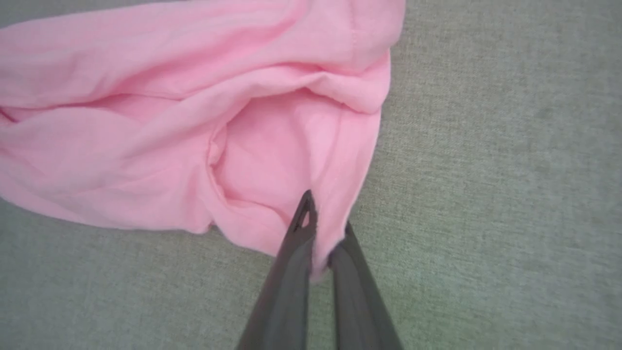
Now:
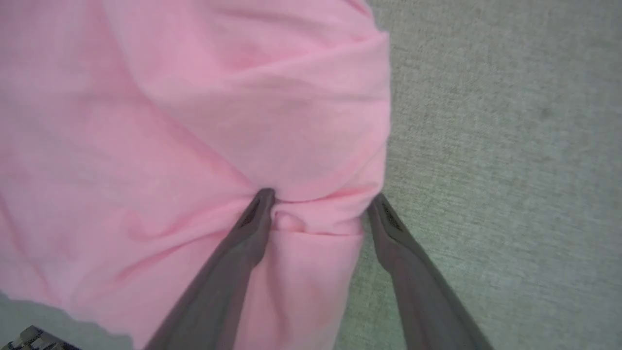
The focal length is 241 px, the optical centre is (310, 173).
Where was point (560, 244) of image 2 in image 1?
out of view
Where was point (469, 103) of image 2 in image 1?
[403, 332]
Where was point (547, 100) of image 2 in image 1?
[481, 330]
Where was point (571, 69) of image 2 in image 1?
[505, 297]
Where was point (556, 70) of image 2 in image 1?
[489, 299]
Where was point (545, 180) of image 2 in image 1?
out of view
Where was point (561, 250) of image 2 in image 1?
out of view
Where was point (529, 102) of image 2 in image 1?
[462, 332]
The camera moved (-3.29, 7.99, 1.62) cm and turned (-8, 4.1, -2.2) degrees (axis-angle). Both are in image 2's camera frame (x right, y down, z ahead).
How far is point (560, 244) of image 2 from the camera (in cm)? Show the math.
In image 1: out of view, so can't triangulate
Estimated depth ≈ 8.8 cm
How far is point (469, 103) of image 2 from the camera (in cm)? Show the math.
In image 1: (403, 332)
Lens distortion: small
With the camera's turn undone = (403, 332) rotated by (8, -4.1, 2.2) degrees = (373, 287)
Shift in y = 287 - 103 = 184 px
Pixels from centre = 287 - 173 = 114 px
Depth = (focal length × move down - pixels from centre × move ahead) / shift = (241 × 7.99 - 114 × 1.62) / 184 = (1925.59 - 184.68) / 184 = 1740.91 / 184 = 9.5 cm
